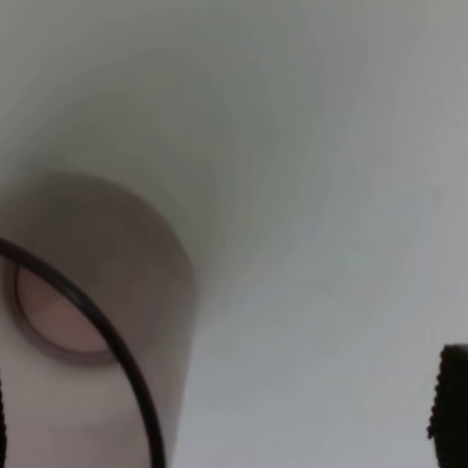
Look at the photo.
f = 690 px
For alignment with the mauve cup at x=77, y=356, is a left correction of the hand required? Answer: Yes.
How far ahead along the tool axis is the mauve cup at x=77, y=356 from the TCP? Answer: 6.2 cm.
